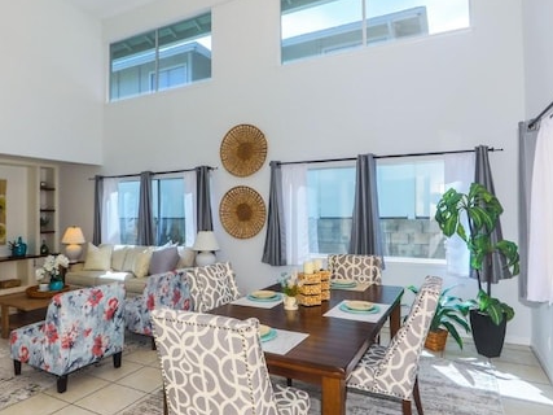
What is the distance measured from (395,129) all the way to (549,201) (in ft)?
6.89

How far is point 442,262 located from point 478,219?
0.89 m

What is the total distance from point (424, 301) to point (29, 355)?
10.1 ft

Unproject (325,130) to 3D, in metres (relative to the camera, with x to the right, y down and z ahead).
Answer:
(0.63, -1.01, 5.22)

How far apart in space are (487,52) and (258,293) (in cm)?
368

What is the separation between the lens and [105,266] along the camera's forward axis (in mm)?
6031

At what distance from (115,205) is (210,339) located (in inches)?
235

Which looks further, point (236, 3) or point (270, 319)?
point (236, 3)

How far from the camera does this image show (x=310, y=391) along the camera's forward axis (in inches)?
124

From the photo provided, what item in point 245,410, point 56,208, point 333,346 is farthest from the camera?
point 56,208

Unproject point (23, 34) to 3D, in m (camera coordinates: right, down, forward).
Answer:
(-3.95, -2.70, 5.74)

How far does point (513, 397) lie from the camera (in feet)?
10.4

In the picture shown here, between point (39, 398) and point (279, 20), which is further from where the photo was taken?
point (279, 20)

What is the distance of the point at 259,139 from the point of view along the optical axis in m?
5.59

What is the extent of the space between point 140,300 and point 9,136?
359 cm

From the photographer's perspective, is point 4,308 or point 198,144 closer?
point 4,308

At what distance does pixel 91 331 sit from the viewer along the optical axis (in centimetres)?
316

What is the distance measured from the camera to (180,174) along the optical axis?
6214mm

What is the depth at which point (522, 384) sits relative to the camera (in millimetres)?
3407

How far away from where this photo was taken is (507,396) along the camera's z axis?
3187 mm

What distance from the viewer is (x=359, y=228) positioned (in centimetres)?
482

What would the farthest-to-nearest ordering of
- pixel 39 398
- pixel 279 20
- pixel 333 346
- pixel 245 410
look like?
pixel 279 20 → pixel 39 398 → pixel 333 346 → pixel 245 410

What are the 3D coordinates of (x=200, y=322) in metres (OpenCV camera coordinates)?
(-0.31, 0.46, 1.58)
